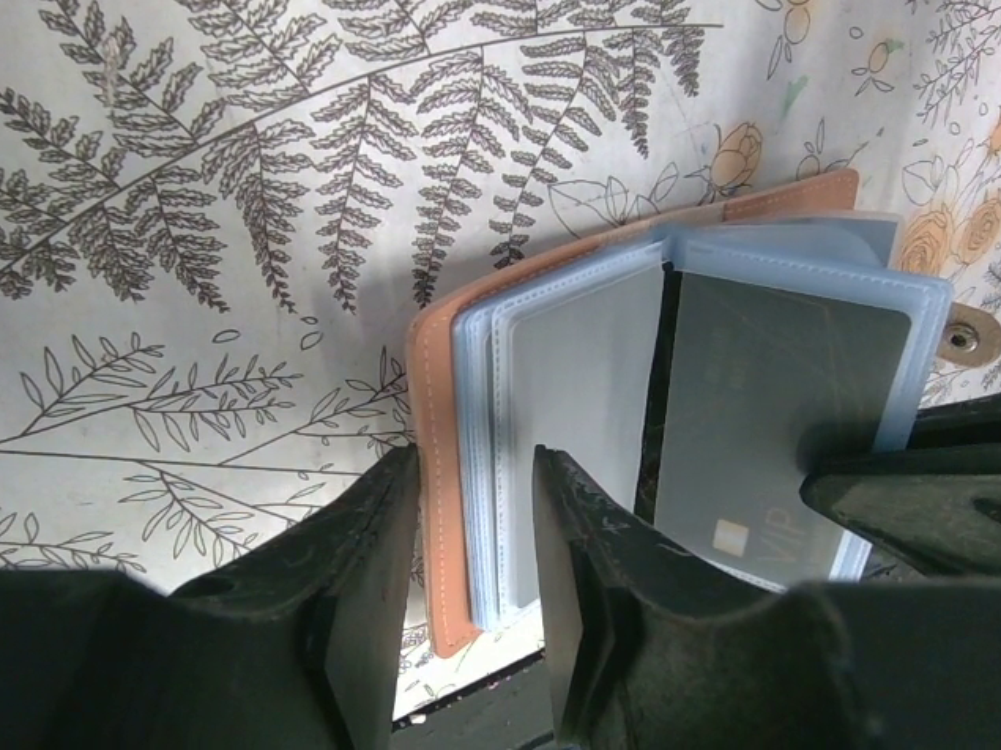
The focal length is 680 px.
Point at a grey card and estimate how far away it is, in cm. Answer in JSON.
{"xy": [784, 356], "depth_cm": 16.0}
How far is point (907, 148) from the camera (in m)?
0.217
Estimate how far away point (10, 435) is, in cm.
11.8
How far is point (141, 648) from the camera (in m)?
0.036
